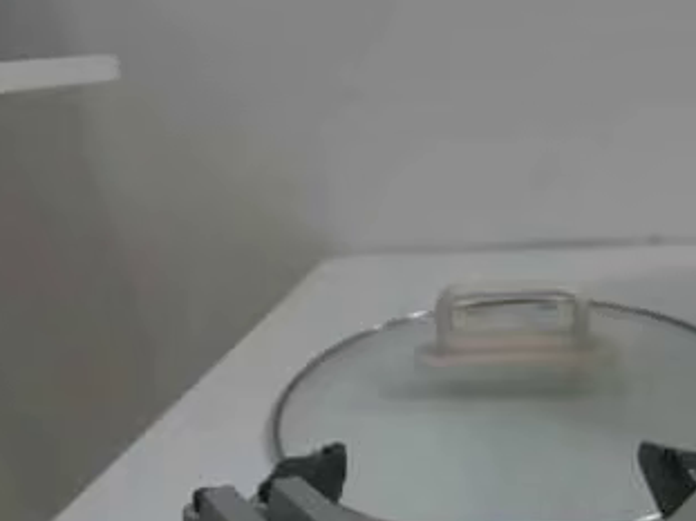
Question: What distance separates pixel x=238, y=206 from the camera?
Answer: 31.1 in.

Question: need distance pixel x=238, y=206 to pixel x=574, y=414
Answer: 18.9 in.

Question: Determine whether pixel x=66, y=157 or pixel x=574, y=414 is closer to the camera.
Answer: Pixel x=574, y=414.

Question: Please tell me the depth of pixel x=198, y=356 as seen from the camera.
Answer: 33.8 in.

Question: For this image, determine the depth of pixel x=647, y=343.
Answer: 18.2 in.

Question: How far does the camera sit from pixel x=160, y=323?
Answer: 33.8 in.

